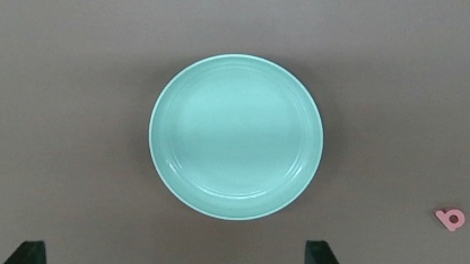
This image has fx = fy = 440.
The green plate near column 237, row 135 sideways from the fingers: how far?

right 1.9 inches

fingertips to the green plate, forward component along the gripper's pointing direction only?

14.0 inches

